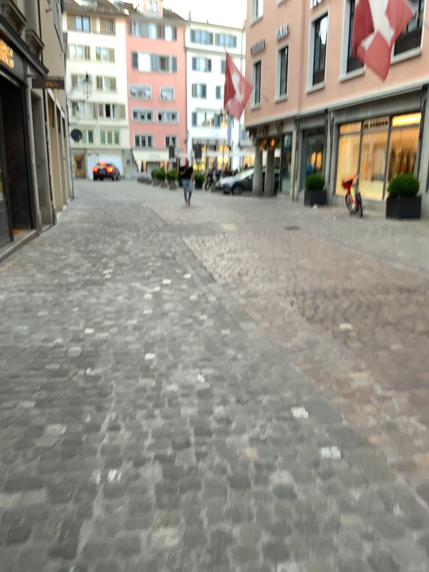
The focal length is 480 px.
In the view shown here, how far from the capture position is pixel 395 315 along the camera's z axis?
14.1 ft

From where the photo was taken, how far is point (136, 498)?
6.26ft

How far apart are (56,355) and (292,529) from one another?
7.05 ft

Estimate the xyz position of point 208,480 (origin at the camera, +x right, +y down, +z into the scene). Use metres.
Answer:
(-0.02, 0.85, 2.03)

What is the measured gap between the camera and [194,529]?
1.75m

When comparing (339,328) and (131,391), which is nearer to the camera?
(131,391)

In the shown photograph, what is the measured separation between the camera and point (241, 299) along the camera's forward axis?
16.0ft

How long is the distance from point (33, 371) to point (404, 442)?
224cm

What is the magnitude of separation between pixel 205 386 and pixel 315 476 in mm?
994

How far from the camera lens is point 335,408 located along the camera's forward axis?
2.69 metres

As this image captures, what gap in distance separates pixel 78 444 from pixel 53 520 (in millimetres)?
514

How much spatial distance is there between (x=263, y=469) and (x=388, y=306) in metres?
2.92

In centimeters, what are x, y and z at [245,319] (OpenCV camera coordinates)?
(29, 36, 427)

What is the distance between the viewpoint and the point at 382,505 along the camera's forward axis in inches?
75.5

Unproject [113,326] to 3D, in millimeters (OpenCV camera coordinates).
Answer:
(-832, 388, 3988)

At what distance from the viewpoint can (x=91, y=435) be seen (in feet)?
7.72

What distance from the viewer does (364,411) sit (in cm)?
265

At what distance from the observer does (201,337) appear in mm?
3793

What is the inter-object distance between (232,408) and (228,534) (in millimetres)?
963
